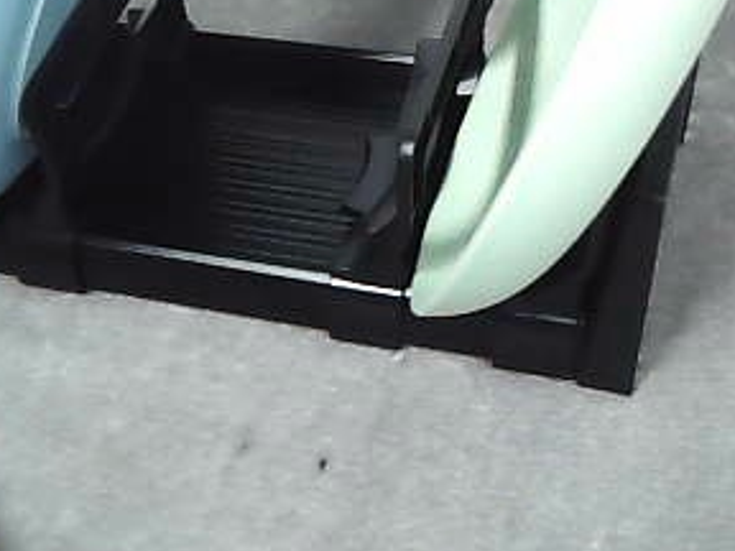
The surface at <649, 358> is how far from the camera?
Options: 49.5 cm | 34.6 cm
34.6 cm
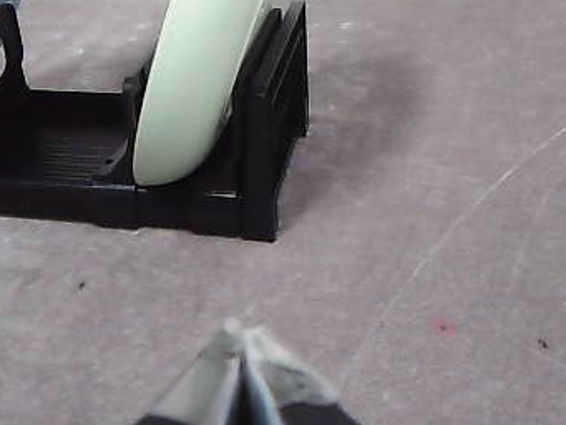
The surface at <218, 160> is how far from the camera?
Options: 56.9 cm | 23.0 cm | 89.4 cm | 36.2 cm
36.2 cm
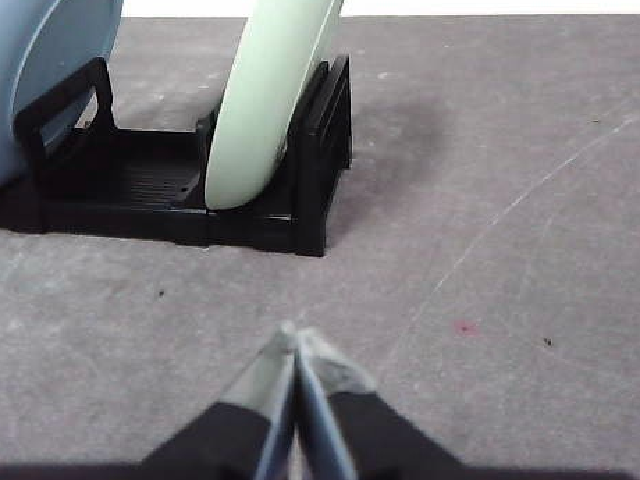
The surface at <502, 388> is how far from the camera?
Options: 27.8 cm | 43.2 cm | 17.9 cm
27.8 cm
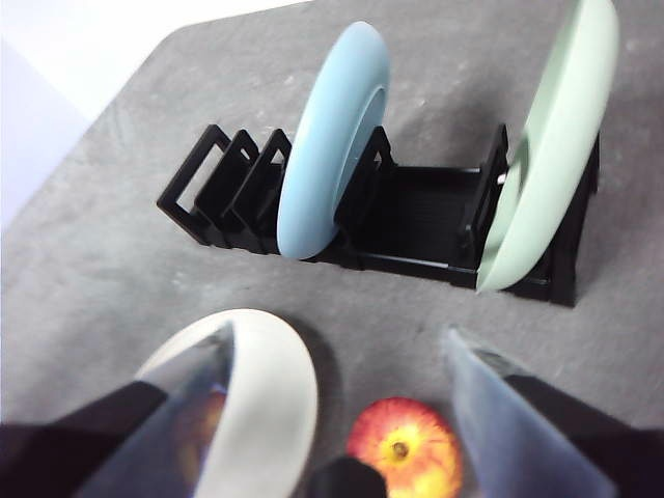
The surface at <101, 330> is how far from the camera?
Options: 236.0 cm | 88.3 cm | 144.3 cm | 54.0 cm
54.0 cm
